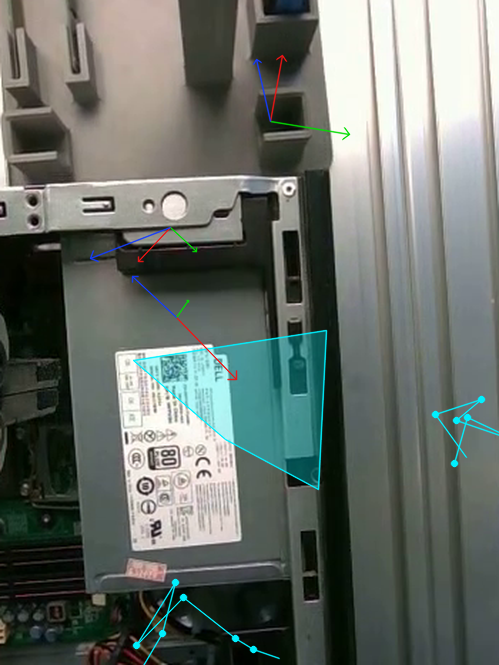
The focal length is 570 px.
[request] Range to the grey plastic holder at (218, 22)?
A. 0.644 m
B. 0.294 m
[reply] B
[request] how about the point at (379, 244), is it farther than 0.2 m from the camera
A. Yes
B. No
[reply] A
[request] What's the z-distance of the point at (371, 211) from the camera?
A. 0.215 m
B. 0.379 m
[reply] B
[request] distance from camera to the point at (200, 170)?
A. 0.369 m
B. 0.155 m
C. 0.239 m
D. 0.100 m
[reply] A
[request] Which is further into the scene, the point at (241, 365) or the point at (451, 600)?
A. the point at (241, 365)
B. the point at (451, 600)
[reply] B
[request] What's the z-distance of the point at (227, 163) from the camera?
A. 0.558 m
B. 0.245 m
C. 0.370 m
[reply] C
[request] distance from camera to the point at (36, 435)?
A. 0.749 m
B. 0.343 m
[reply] B
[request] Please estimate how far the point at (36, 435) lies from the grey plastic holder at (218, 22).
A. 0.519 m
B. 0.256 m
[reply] B
